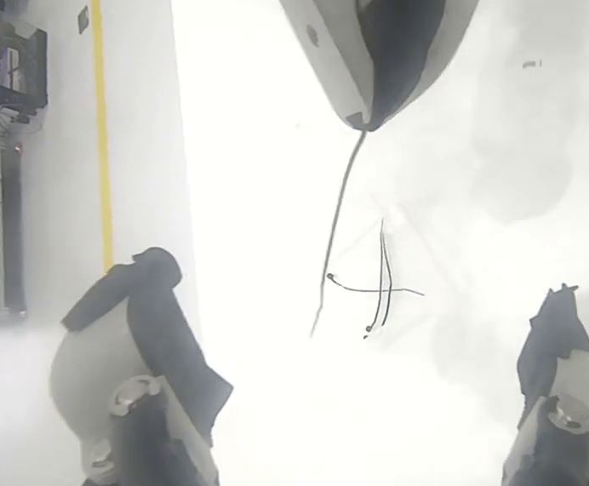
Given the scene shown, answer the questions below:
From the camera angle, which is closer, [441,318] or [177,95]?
[441,318]

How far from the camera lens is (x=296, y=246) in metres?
0.38

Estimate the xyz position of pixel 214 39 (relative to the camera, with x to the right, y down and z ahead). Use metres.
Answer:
(-0.083, -0.229, 0.493)

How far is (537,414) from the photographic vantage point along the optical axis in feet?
0.24

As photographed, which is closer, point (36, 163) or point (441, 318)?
point (441, 318)

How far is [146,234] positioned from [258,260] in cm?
153.9

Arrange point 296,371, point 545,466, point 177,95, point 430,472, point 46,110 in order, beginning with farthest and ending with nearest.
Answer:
1. point 46,110
2. point 177,95
3. point 296,371
4. point 430,472
5. point 545,466

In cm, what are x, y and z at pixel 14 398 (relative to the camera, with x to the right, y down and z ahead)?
(-183.2, 108.3, 282.0)

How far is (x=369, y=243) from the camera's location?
1.052 feet

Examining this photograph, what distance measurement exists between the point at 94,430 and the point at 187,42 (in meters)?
0.54

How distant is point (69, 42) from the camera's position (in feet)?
8.30

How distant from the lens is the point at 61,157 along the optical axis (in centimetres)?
251.9

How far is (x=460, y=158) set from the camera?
0.891ft

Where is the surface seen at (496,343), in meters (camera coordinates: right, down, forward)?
(0.143, 0.071, 0.239)

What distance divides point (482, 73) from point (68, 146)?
8.515 ft

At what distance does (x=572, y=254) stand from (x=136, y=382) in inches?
9.65

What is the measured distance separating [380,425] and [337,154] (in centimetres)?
24.2

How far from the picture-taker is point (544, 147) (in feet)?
0.76

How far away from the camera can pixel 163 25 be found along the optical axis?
1855 millimetres

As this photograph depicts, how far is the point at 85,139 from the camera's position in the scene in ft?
7.60

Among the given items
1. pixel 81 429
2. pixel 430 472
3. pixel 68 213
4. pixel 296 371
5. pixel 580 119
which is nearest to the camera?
pixel 81 429

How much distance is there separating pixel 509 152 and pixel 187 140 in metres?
0.39

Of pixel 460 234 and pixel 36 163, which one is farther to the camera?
pixel 36 163
